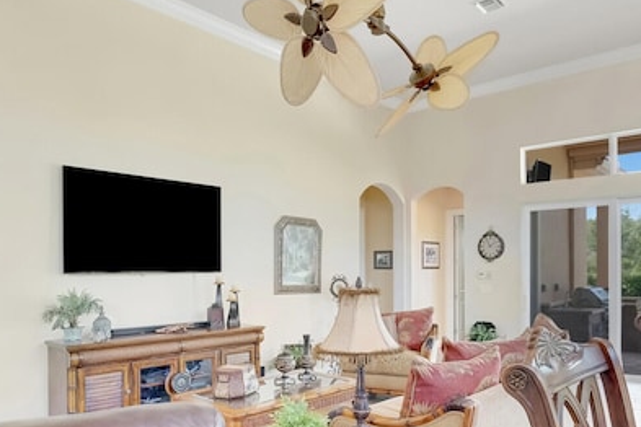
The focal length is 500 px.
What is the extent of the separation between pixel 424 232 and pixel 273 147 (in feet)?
10.5

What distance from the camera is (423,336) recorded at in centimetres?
534

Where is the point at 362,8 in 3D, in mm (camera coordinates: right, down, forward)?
(184, -852, 2191)

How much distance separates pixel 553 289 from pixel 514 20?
10.7 ft

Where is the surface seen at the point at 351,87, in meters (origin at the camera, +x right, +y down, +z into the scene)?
(0.16, -0.60, 2.48)

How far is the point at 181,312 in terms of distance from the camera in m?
4.86

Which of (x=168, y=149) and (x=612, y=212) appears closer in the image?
(x=168, y=149)

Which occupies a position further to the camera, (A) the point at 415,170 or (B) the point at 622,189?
(A) the point at 415,170

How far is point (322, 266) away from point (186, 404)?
17.1 feet

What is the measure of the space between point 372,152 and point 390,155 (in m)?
0.42

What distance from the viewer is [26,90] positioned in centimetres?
410

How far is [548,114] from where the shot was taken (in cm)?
637

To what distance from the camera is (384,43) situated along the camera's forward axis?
5721 mm

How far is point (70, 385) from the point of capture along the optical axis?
145 inches

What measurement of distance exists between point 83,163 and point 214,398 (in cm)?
232

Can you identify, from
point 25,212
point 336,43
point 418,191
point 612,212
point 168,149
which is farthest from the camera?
point 418,191

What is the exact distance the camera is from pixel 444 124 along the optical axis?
7377 millimetres

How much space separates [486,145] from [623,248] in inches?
86.8

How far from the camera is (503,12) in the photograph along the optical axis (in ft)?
16.6

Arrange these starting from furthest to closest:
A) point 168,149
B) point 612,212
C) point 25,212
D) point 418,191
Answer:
point 418,191, point 612,212, point 168,149, point 25,212

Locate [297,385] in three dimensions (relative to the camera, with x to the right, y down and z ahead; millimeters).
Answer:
(-173, 1335, 3744)

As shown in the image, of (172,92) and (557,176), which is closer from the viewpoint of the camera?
(172,92)

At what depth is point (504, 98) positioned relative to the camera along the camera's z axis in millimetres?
6783
